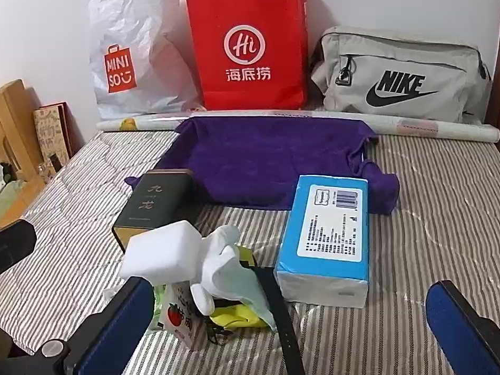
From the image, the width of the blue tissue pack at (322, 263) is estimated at 0.088 metres.
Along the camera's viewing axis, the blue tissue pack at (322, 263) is 0.308 metres out.
